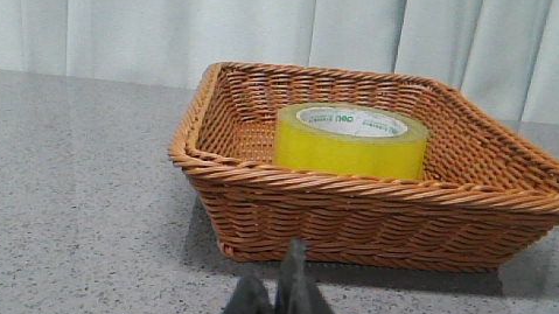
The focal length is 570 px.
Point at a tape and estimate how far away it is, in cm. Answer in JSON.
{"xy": [340, 138], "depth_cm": 37.3}
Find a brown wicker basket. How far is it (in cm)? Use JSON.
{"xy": [493, 193], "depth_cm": 29.8}
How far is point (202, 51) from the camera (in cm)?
75.9
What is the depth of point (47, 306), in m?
0.28
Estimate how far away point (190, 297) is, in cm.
29.8
